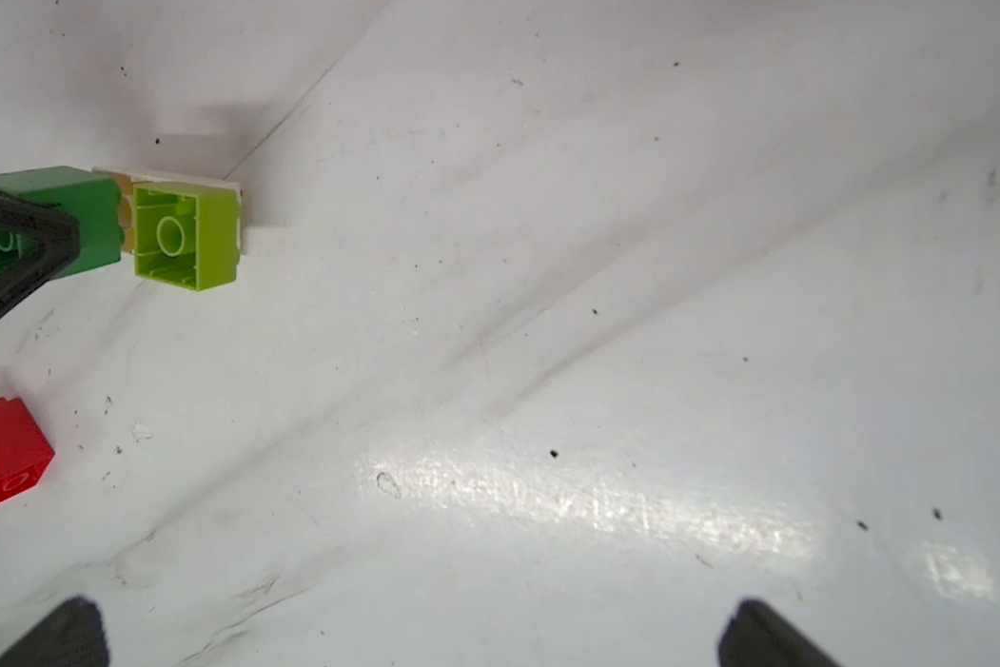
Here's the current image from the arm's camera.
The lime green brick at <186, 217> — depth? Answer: Maybe 223 mm.
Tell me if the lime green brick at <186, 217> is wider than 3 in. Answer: no
